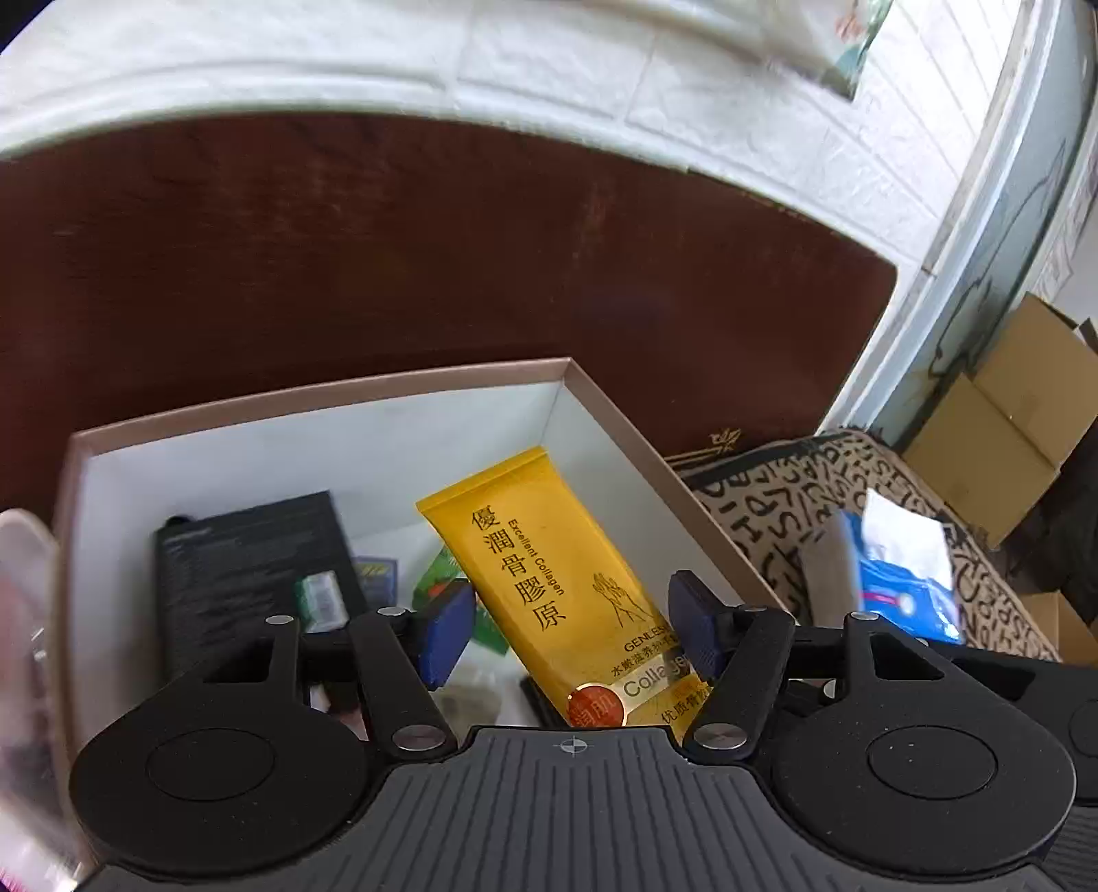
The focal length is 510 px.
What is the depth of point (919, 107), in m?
0.337
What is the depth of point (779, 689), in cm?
6.9
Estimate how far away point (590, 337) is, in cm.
29.6
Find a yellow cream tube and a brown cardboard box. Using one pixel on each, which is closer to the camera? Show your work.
Yellow cream tube: at (569, 605), depth ≈ 13.7 cm
Brown cardboard box: at (970, 453), depth ≈ 96.9 cm
Compare the depths: 13.7 < 96.9
Answer: yellow cream tube
